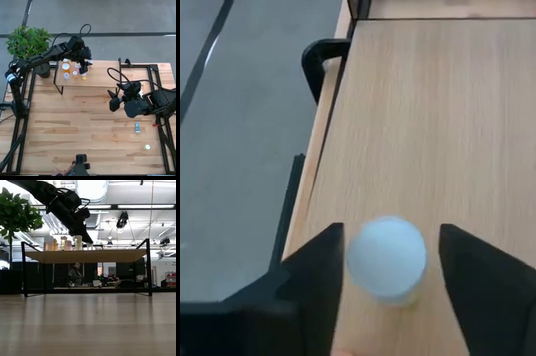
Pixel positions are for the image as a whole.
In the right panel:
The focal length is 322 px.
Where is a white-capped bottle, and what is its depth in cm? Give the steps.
Location: (385, 259)
Endpoints: (375, 298), (398, 218)
Apparent size = √((398 - 375)² + (298 - 218)²) = 83 px
True size ≈ 2.6 cm
Distance = focal length × true size / apparent size = 322 × 2.6 / 83 = 10.1 cm
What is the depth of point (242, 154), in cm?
142.8
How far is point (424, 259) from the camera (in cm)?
10.0
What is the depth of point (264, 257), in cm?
120.9
